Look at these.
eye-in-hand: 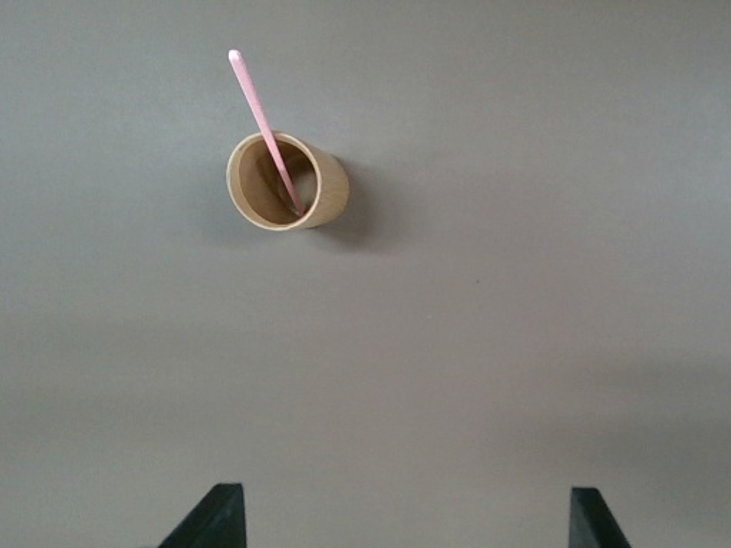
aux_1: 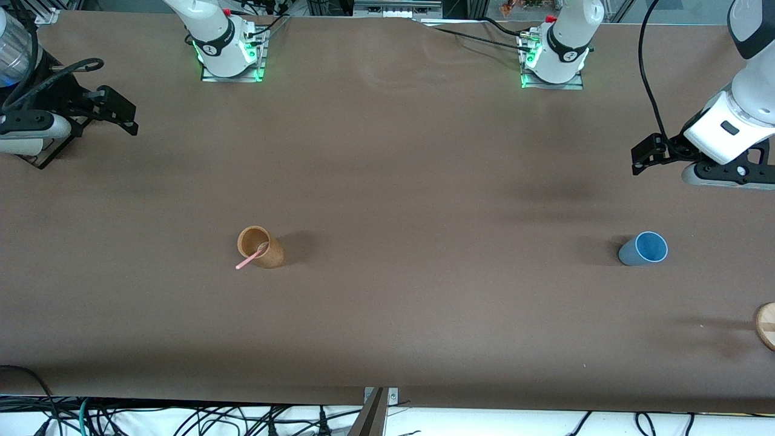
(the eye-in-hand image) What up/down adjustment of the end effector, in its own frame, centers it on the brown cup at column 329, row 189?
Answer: That's 118 mm up, gripper frame.
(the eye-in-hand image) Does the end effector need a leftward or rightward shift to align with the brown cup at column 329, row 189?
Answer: Left, as far as I can tell.
